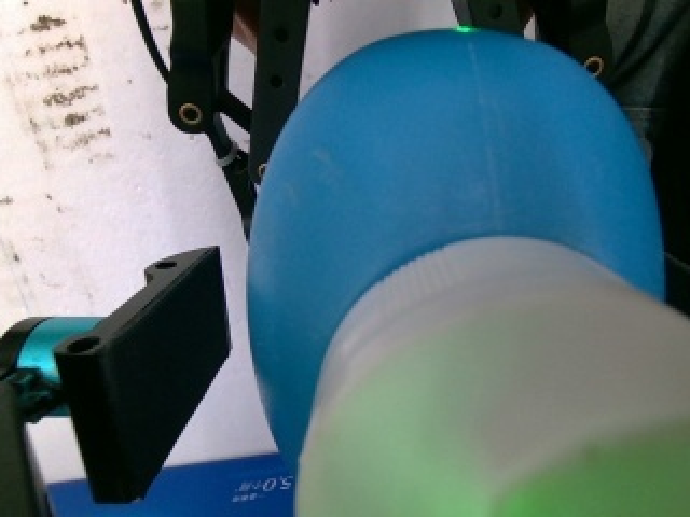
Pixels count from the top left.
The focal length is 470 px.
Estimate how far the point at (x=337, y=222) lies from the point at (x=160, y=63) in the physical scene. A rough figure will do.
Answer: 215 mm
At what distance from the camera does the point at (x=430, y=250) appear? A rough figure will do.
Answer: 68 mm
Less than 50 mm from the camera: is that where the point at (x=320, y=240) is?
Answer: nope
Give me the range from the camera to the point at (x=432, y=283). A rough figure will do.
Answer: 60 mm
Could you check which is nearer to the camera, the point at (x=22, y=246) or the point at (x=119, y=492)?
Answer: the point at (x=119, y=492)
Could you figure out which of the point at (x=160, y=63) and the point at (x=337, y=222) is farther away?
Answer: the point at (x=160, y=63)
